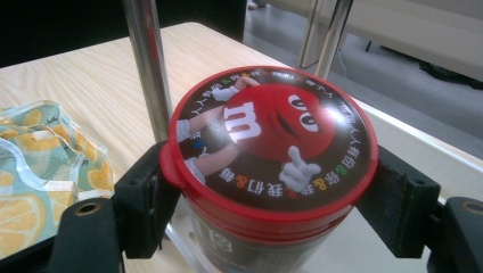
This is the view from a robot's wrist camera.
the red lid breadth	0.061m
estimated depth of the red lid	0.071m
